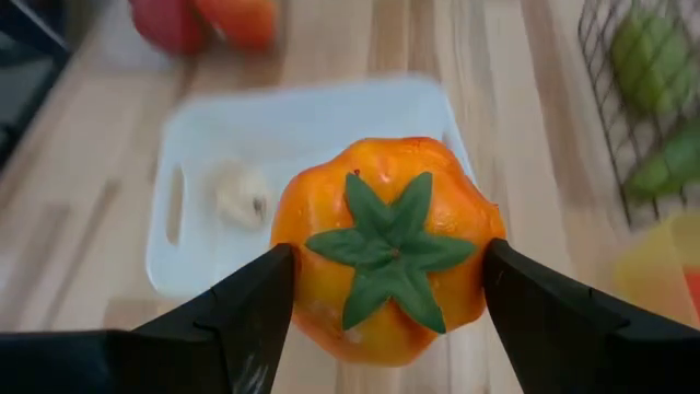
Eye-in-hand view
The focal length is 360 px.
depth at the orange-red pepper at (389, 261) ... 0.100 m.
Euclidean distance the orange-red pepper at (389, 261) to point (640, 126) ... 0.356 m.
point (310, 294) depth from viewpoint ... 0.102 m.
